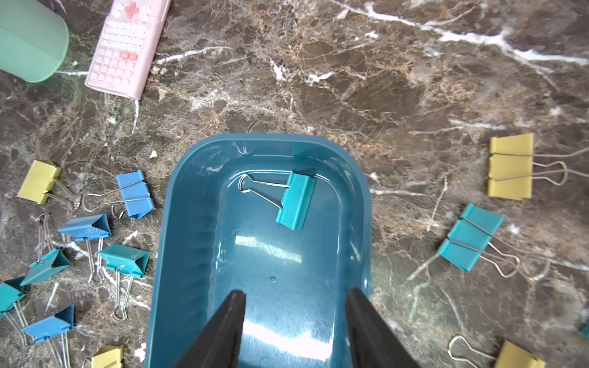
Moving from the teal binder clip at column 293, row 206 to the yellow clip at column 111, row 355, does the horizontal pixel coordinate increase? Answer: no
Suppose the right side of the image were blacked out. Would the yellow clip at column 111, row 355 be hidden? Answer: no
Ranking the objects by how close they appear to the image's bottom edge, closest first, does the yellow clip at column 111, row 355 rank above the teal binder clip at column 293, row 206? Answer: yes
A horizontal line sweeps up the photo from the bottom edge. Which of the yellow clip at column 111, row 355 or the teal binder clip at column 293, row 206 does it touch first? Answer: the yellow clip
